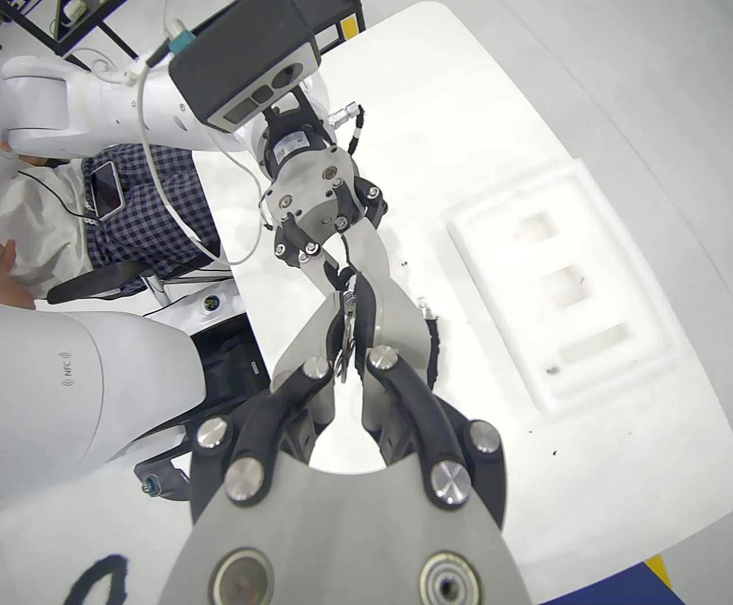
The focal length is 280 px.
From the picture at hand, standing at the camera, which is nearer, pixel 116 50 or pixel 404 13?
pixel 404 13

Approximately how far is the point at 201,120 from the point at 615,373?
0.51m

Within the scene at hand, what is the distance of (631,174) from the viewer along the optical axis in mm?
912

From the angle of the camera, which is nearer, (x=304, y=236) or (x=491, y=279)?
(x=304, y=236)

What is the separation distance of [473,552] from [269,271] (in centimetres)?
49.4

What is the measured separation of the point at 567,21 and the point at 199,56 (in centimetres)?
170.7

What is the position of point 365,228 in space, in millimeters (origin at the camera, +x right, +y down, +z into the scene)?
(4, -42, 179)

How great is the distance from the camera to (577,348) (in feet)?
1.16

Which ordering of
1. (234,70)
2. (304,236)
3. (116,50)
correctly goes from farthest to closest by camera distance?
1. (116,50)
2. (304,236)
3. (234,70)

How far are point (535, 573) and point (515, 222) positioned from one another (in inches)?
20.16

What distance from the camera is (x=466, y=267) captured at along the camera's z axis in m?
0.43

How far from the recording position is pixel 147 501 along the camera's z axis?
3.841ft

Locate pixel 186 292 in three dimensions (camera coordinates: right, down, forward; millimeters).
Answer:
(-557, -1, 872)

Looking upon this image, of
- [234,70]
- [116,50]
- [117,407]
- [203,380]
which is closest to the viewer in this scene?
[234,70]

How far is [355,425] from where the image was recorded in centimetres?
43.3

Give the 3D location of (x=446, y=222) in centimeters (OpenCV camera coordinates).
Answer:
(14.4, -11.6, 44.3)

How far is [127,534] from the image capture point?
1.17 metres

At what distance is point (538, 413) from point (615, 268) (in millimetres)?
231

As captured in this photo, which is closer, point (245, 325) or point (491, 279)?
point (491, 279)

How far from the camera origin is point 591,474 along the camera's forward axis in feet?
1.16

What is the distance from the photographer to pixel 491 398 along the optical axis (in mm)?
397

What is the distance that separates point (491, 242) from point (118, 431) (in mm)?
556

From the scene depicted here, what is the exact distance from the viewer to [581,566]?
1.109 ft
